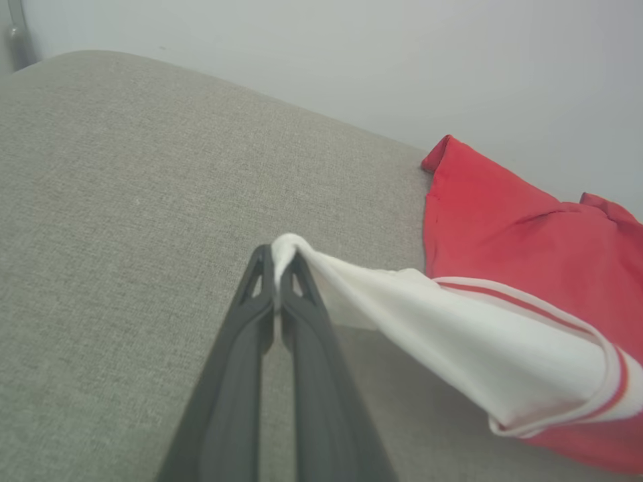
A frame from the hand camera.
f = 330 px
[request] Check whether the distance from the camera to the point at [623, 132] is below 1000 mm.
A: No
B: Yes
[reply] B
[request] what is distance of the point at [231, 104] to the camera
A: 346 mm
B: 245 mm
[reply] A
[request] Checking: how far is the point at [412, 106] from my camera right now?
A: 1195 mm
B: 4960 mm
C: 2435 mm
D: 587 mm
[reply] D
